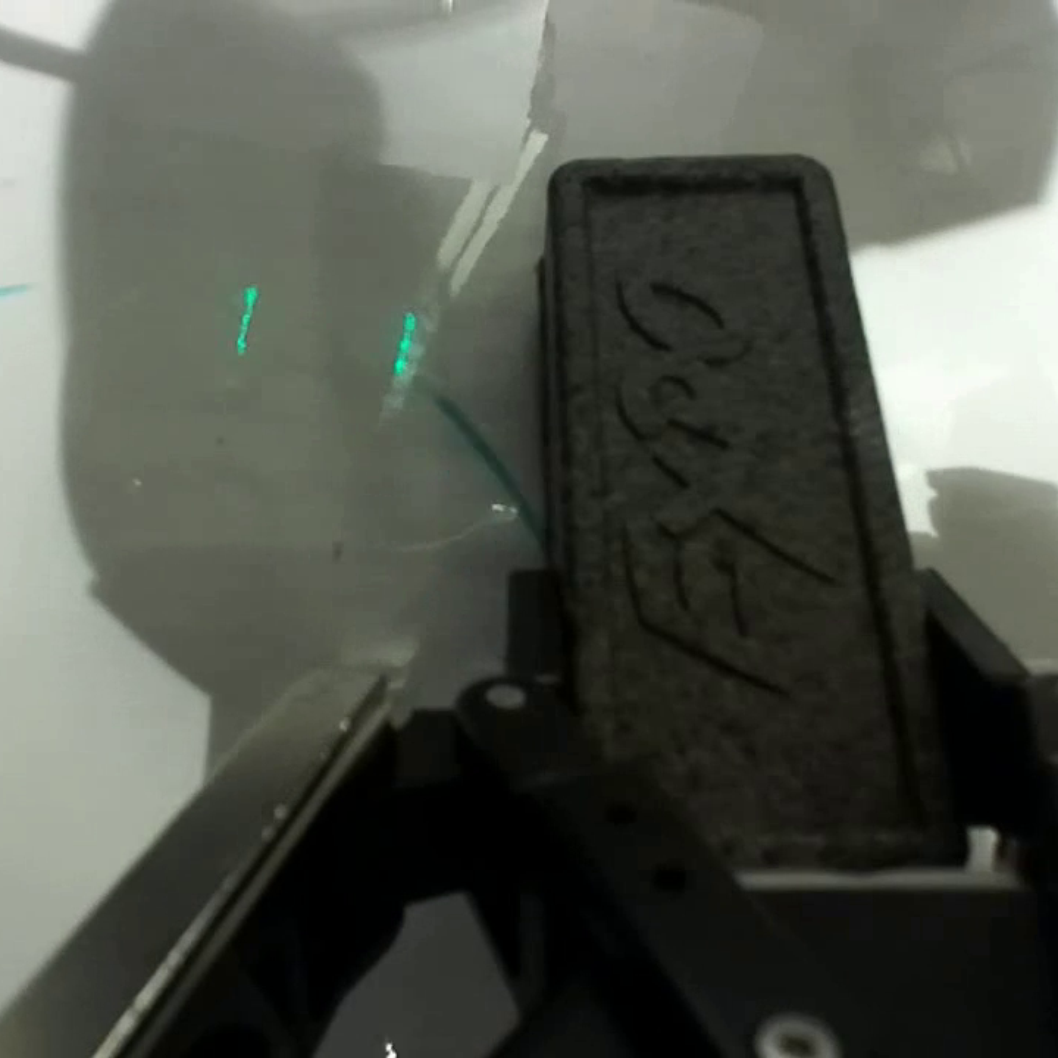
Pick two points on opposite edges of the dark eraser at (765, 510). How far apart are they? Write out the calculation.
Physical span ≈ 4.9 cm
Opposite edges: (549, 548), (895, 488)
Span in the image = √((895 − 549)² + (548 − 488)²) = 351 px
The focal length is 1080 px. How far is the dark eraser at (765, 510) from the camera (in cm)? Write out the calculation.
Depth = focal length × physical span / span in the image = 1080 × 4.9 / 351 = 15.1 cm
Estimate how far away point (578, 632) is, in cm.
14.3
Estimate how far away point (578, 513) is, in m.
0.150
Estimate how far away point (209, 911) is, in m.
0.087
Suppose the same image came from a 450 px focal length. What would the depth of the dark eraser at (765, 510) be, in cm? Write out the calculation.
Depth = focal length × physical span / span in the image = 450 × 4.9 / 351 = 6.3 cm
